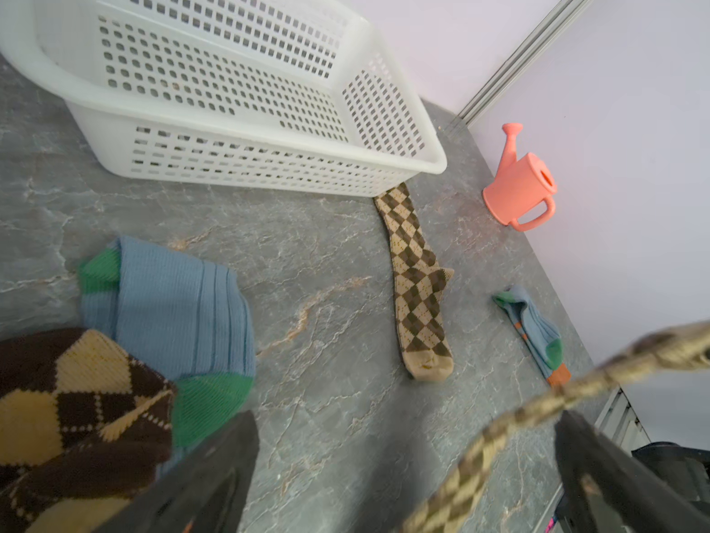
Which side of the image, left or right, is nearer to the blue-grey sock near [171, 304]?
left
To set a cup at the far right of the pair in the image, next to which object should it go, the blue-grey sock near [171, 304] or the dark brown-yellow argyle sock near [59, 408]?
the blue-grey sock
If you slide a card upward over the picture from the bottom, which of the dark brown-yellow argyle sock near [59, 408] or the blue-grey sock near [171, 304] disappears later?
the blue-grey sock
